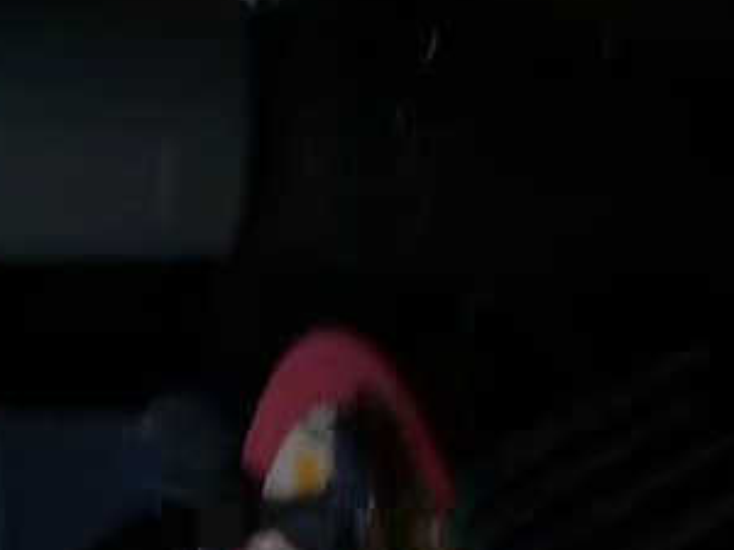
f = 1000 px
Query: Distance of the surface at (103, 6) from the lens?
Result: 0.353 metres
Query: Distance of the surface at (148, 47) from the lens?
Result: 0.352 metres
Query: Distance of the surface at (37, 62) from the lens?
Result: 0.339 metres
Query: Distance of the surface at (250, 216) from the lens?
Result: 0.352 metres
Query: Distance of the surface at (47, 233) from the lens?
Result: 0.362 metres
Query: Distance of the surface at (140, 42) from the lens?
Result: 0.351 metres
